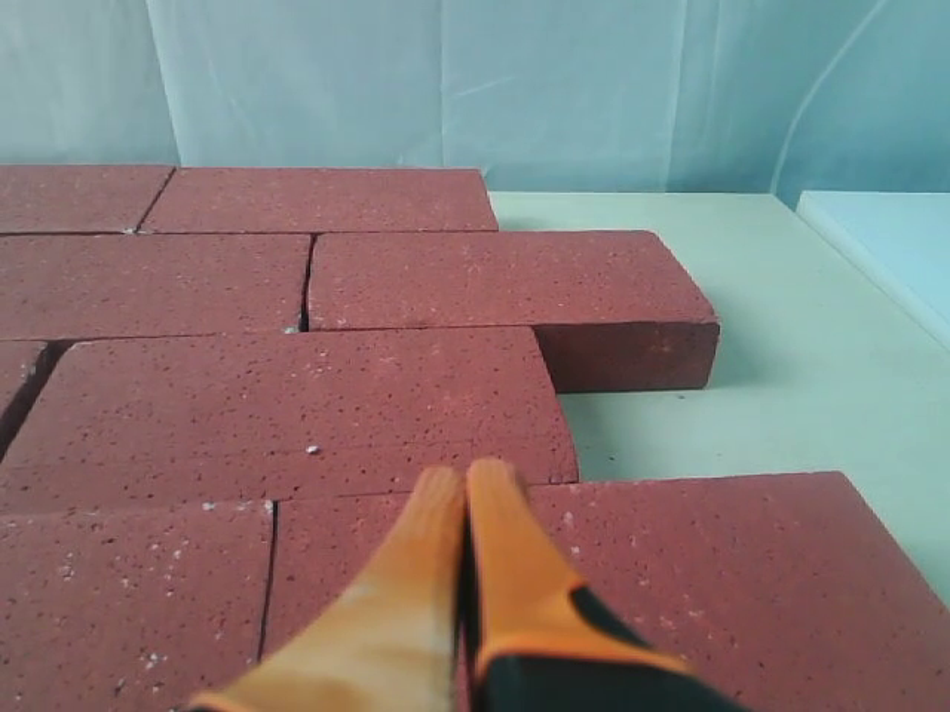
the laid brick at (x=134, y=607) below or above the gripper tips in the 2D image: Below.
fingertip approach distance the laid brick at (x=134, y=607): 91 mm.
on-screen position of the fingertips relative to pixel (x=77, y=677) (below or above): Above.
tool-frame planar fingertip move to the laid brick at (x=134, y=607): Left: 108 mm, down: 97 mm.
